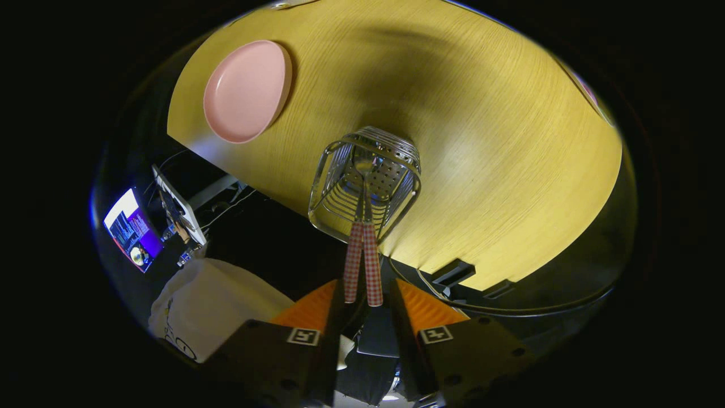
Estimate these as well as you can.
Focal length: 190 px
1. How far is the point at (290, 137) from where the picture was taken?
I'd say 22.1 centimetres.
2. Depth estimate for the yellow wooden table near (498, 158), please.
It's 17.0 centimetres away.
3. Is it the case that the point at (445, 175) is closer to the camera than the point at (483, 138)?
no
4. Find the distance between the point at (470, 131) and the camera.
Depth: 16.1 centimetres.
5. In terms of distance to the camera, which is greater: the point at (278, 167) or the point at (291, 110)?
The more distant is the point at (278, 167).
6. What's the camera depth reading for the point at (297, 186)?
The point at (297, 186) sits about 28.2 centimetres away.
7. The yellow wooden table near (498, 158) from the point at (290, 137), distance?
It's about 26.8 centimetres.
